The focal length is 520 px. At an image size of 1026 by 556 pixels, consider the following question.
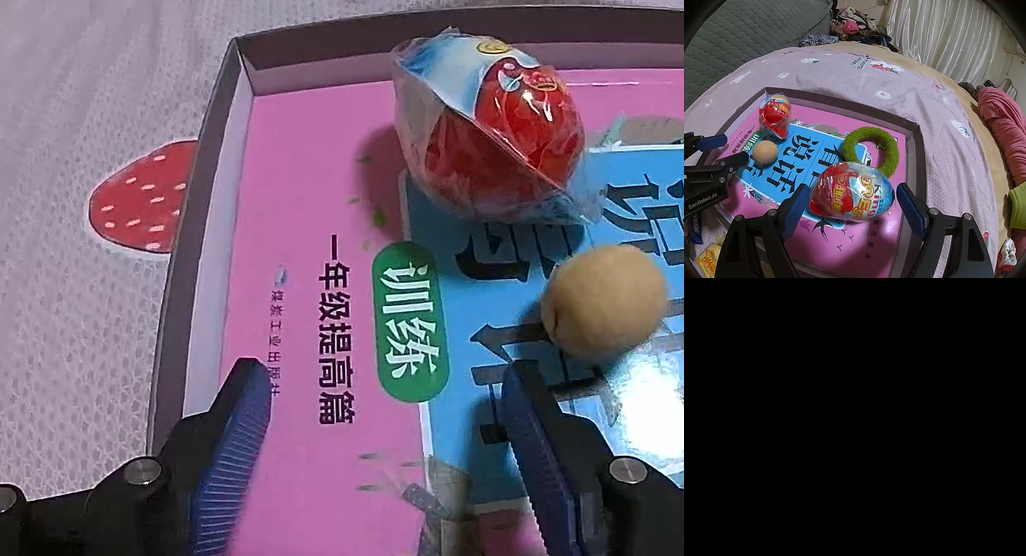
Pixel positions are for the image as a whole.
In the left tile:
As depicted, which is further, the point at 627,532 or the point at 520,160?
the point at 520,160

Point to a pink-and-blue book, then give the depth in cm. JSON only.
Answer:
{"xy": [314, 198], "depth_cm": 17.8}

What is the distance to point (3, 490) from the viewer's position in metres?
0.07

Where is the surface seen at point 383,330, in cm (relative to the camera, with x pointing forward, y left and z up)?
(15.0, -1.2, -1.5)

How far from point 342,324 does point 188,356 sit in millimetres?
46

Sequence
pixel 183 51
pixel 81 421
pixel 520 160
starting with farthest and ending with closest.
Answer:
1. pixel 183 51
2. pixel 81 421
3. pixel 520 160

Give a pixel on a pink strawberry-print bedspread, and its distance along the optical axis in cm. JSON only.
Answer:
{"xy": [23, 130], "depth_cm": 22.4}

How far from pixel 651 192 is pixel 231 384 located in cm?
15.0

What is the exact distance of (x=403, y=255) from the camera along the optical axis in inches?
6.36

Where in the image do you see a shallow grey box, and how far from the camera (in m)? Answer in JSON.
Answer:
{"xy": [199, 198], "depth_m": 0.155}

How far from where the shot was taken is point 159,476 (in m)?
0.08

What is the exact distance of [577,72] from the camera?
0.19 metres

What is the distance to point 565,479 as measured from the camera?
0.245 ft

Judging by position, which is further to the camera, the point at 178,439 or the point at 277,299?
the point at 277,299

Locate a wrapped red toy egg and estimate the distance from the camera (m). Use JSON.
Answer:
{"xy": [490, 139], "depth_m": 0.122}

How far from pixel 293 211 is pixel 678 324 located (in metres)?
0.13

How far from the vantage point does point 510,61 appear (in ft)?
0.41

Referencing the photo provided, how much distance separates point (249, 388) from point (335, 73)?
141 millimetres

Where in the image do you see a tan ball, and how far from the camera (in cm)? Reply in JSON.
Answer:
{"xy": [604, 303], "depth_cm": 11.5}

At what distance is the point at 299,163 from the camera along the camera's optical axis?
0.19 m

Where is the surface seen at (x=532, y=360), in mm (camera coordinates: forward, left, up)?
(137, -53, -24)

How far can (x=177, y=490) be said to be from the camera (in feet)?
0.26
